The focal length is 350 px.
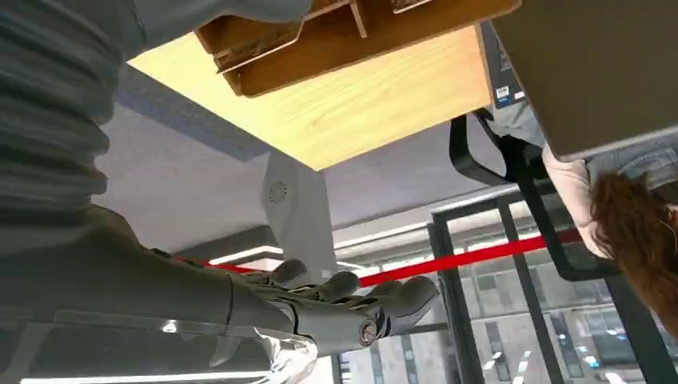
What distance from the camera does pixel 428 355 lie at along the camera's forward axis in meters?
3.226

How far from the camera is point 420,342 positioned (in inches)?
130.01

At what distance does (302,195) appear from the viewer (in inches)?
51.60

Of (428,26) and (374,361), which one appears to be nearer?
(428,26)

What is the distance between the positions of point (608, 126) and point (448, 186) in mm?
2880

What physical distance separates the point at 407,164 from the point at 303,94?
207.4cm

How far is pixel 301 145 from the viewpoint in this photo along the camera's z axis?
1.907ft

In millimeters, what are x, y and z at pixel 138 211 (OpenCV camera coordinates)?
(-1527, 130, 2608)

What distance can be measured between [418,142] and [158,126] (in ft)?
4.878

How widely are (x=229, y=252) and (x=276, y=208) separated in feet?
7.280

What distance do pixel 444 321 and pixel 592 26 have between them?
11.146 ft

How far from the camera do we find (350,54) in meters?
0.237

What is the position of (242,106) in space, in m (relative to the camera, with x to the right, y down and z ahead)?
(-0.133, -0.120, 0.472)

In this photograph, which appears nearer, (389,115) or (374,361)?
(389,115)

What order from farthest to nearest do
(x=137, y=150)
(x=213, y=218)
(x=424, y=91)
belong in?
(x=213, y=218), (x=137, y=150), (x=424, y=91)

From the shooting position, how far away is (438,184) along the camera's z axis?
2864 millimetres

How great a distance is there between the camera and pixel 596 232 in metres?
0.811

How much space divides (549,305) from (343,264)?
7.305 ft

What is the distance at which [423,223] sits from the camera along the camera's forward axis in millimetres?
3288

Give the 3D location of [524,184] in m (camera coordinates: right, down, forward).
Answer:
(0.565, -0.031, 1.050)

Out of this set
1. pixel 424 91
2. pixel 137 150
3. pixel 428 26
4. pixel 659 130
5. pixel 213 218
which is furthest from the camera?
pixel 213 218

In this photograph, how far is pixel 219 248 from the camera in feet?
11.137

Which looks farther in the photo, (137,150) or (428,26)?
(137,150)
